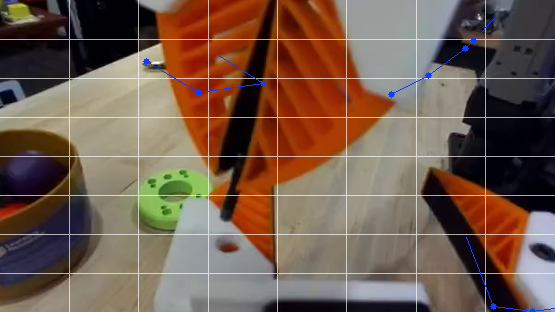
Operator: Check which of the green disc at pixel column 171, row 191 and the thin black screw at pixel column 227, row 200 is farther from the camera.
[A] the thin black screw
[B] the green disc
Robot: B
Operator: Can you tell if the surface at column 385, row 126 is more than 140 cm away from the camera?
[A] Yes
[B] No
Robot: B
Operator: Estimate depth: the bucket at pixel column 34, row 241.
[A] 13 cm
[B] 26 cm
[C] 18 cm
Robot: B
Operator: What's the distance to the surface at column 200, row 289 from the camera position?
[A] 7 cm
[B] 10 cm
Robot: B
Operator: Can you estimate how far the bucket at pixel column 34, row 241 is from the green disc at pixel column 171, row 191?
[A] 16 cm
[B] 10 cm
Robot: A
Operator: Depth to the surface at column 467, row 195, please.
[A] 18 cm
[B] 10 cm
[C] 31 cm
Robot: A
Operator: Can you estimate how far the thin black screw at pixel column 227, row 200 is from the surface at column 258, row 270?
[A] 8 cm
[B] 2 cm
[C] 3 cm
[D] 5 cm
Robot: C
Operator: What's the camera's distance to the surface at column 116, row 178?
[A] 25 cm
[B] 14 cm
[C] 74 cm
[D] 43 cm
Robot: D
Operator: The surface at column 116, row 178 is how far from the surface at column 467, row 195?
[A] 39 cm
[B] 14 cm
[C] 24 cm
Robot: A
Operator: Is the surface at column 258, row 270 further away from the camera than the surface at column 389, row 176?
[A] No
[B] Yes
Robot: A
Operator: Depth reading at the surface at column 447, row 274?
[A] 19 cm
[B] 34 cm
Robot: B
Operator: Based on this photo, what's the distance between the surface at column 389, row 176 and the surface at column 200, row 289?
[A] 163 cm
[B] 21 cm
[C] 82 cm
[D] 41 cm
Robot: D
